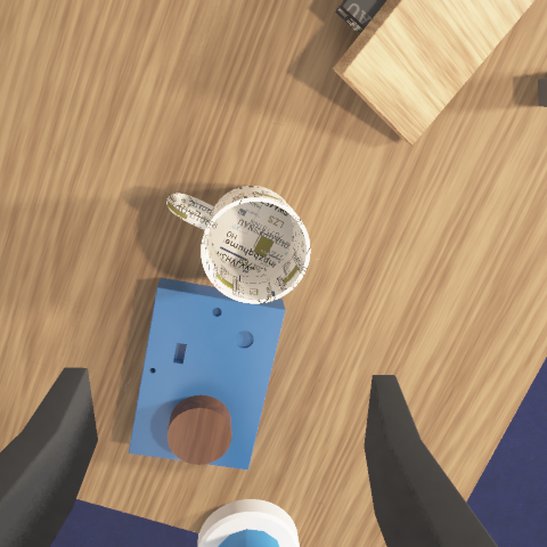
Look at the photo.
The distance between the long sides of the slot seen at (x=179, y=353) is 8 millimetres.
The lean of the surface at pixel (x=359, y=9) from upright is 89 degrees.
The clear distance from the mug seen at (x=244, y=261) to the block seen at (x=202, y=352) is 17 millimetres.
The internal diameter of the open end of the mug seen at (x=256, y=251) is 67 millimetres.
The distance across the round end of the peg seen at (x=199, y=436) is 49 millimetres.
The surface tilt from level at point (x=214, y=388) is 0 degrees.
